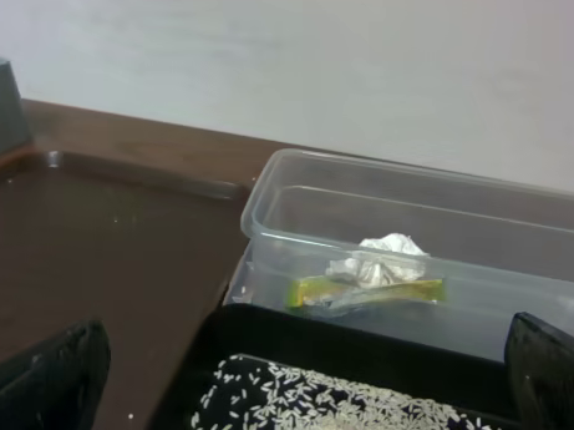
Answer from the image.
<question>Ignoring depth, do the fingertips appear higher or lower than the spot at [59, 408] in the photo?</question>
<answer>In the photo, the fingertips appear higher than the spot at [59, 408].</answer>
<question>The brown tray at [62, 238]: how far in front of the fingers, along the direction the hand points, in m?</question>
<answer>Roughly 0.249 metres ahead of the tips.</answer>
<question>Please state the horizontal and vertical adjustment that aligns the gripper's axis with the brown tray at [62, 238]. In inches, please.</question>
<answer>Move the gripper 8.6 inches left and 4.4 inches down.</answer>
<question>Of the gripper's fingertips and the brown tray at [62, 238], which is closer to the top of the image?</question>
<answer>The brown tray at [62, 238] is nearer the top of the image than the gripper's fingertips.</answer>
